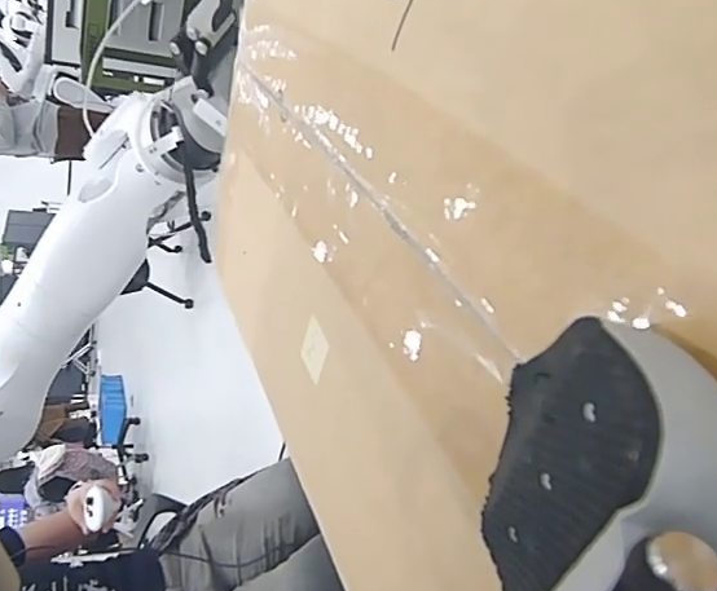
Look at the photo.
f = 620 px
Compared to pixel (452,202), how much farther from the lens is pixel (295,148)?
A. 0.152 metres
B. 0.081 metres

B

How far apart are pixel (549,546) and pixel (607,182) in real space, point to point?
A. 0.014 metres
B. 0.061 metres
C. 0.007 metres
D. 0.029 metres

B

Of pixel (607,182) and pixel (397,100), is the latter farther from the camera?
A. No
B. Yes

B

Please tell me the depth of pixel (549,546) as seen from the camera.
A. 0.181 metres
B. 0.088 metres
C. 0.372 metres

B

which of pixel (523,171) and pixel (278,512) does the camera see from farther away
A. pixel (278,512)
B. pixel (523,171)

A

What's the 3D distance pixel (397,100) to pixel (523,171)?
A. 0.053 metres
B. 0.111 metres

A

